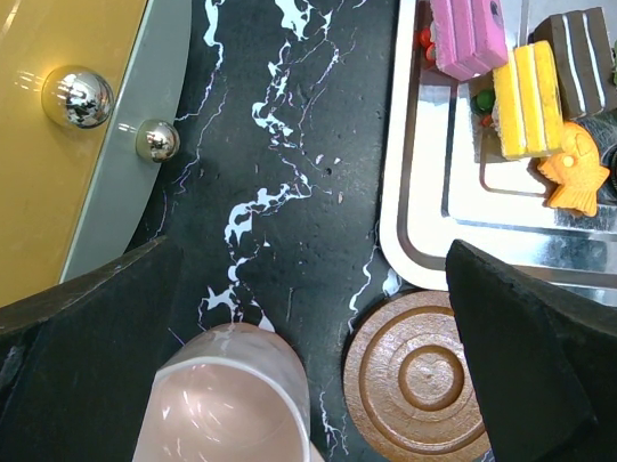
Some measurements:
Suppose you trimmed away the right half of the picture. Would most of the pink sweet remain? No.
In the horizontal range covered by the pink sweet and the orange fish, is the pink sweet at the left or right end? Left.
